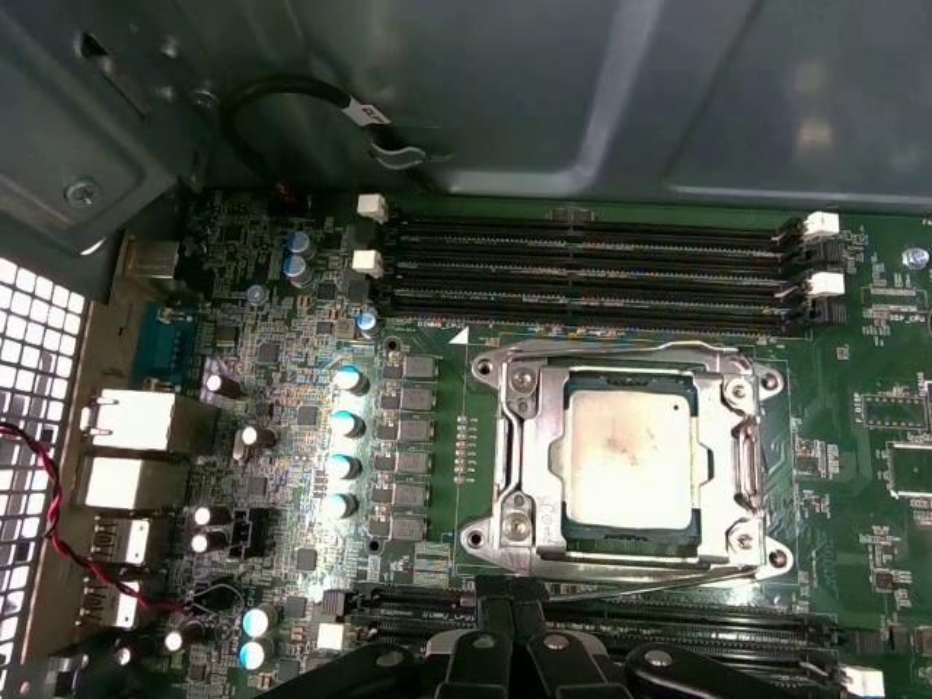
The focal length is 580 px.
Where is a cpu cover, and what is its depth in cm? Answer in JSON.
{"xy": [530, 437], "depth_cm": 18.3}
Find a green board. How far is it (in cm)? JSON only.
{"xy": [859, 437], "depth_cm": 18.5}
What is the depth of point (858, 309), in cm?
19.4
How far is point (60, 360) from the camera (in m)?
0.157
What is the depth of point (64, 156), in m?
0.130
